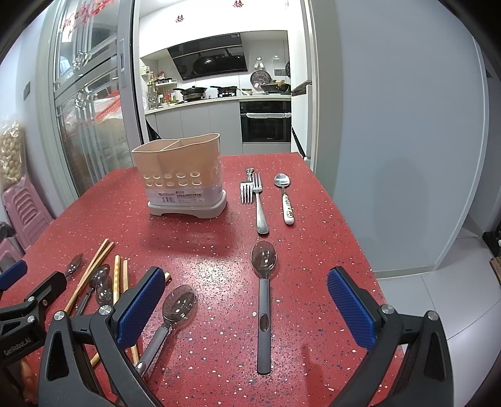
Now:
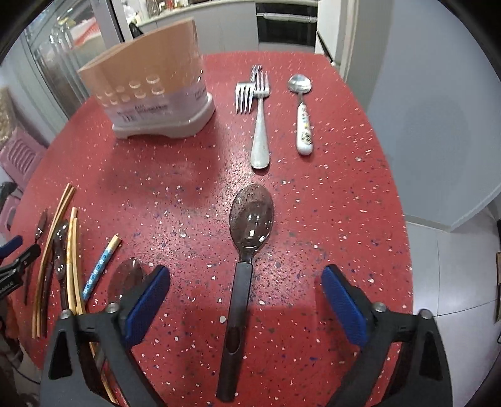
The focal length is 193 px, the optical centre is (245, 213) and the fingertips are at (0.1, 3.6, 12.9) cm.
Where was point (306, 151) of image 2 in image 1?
[290, 222]
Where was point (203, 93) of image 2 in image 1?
[221, 189]
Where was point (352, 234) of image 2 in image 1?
[325, 260]
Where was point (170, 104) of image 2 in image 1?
[203, 194]
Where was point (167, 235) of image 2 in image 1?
[209, 272]
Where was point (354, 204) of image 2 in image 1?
[324, 245]
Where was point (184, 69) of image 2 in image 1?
[215, 171]
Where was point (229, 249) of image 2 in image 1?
[252, 276]
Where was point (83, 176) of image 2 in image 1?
[121, 236]
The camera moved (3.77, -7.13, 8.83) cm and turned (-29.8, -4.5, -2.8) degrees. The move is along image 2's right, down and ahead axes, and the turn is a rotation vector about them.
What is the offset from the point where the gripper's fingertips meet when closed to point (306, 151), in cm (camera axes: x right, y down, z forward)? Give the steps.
Same point in image 1: (290, 222)
Lens distortion: too large to triangulate
Depth ~ 16.9 cm
Right of the camera ~ 5.7 cm
Down from the camera ~ -5.8 cm
From the fingertips = (right, down, depth) - fingertips = (5.7, -5.8, 16.9) - (0.1, 3.6, 12.9) = (5.6, -9.4, 4.0) cm
Between the fingers? no
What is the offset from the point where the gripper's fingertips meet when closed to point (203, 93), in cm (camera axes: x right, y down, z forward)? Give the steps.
Same point in image 1: (221, 189)
Lens distortion: too large to triangulate
Depth ~ 18.9 cm
Right of the camera ~ -4.9 cm
Down from the camera ~ -14.0 cm
From the fingertips = (right, down, depth) - fingertips = (-4.9, -14.0, 18.9) - (0.1, 3.6, 12.9) = (-5.0, -17.6, 6.0) cm
Between the fingers? no
